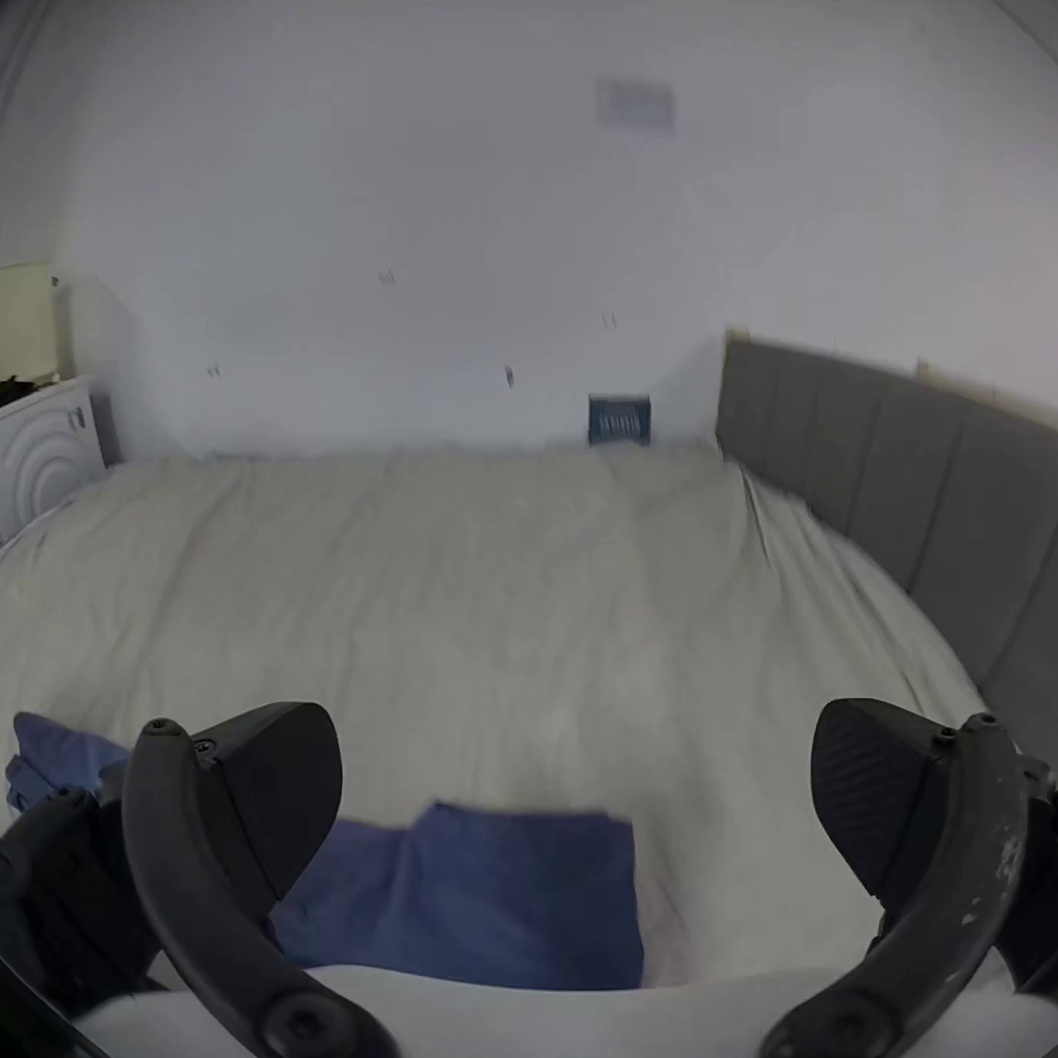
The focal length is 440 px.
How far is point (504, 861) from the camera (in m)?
0.244
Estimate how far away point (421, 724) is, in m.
0.361
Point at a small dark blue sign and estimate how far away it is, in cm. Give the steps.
Location: (615, 419)
Endpoints: (589, 420), (650, 421)
Apparent size = √((650 - 589)² + (421 - 420)²) = 61 px
Physical size ≈ 17.6 cm
Distance from the camera = focal length × physical size / apparent size = 440 × 17.6 / 61 = 127.0 cm
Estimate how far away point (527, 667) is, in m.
0.437
